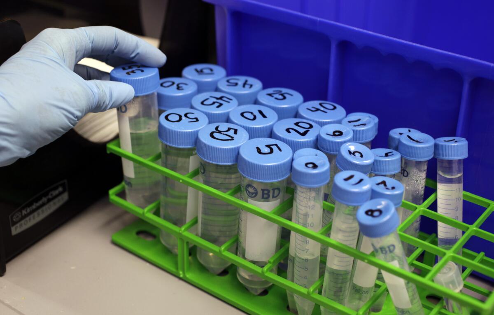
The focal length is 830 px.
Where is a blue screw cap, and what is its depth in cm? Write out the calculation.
Location: (220, 143)
Opposite edges: (196, 150), (248, 134)
Span in pixels = √((248 − 196)² + (150 − 134)²) = 54 px
Actual span ≈ 3.5 cm
Depth = focal length × actual span / span in pixels = 830 × 3.5 / 54 = 53.8 cm
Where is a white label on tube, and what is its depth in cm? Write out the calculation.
Location: (192, 194)
Opposite edges: (191, 232), (194, 155)
Span in pixels = √((194 − 191)² + (232 − 155)²) = 77 px
Actual span ≈ 5.3 cm
Depth = focal length × actual span / span in pixels = 830 × 5.3 / 77 = 57.1 cm
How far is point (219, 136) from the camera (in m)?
0.55
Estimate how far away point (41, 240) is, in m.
0.63
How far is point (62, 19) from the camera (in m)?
0.60
